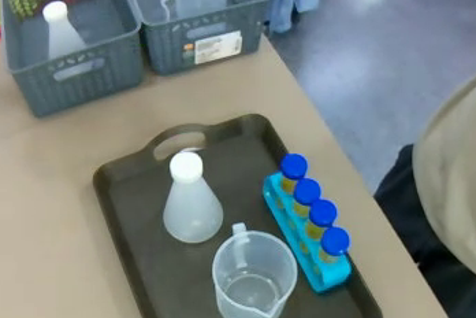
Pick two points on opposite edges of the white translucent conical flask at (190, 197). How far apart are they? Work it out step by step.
Actual span ≈ 6.3 cm
Endpoints: (168, 197), (216, 197)
Apparent span = 216 − 168 = 48 px
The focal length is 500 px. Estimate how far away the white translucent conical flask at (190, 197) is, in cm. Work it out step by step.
Distance = focal length × actual span / apparent span = 500 × 6.3 / 48 = 65.6 cm
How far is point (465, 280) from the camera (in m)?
0.796
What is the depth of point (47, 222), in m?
0.686
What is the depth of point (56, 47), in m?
0.743
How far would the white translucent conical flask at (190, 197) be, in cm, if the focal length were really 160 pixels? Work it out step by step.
Distance = focal length × actual span / apparent span = 160 × 6.3 / 48 = 21.0 cm
